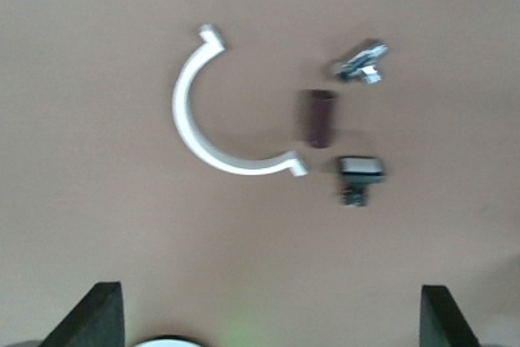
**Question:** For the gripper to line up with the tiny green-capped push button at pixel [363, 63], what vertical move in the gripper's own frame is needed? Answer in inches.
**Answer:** 3.5 up

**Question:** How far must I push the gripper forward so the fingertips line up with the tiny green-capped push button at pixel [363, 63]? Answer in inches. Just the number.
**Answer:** 15.5

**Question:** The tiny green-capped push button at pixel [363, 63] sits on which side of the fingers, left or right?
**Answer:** right

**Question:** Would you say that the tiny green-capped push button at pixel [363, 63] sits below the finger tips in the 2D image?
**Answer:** no

